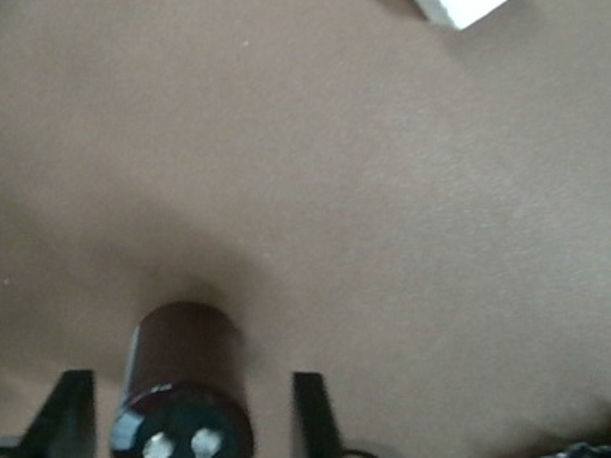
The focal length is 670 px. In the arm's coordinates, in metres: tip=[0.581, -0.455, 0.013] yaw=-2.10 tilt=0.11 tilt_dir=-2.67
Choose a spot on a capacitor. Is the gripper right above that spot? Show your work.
Capacitor: pixel (183, 427)
Going straight down, the gripper lands at: (190, 433)
Gap right in the image ≈ -0.002 m
Gap up in the image ≈ 0.017 m
Image right, in the arm's axes = (cos(yaw), sin(yaw)) = (cos(-2.10), sin(-2.10)) = (-0.505, -0.863)
Image up, in the arm's axes = (-sin(yaw), cos(yaw)) = (0.863, -0.505)
Move = gap right · image right + gap up · image up = -0.002 · (-0.505, -0.863) + 0.017 · (0.863, -0.505) = (0.016, -0.007) m
Target = tip + move = (0.581, -0.455) + (0.016, -0.007) = (0.597, -0.462) m
Length of the move = √(0.016² + (-0.007)²) = 0.017 m
Lined up (within 0.02 m)? 0.017 < 0.02, so yes
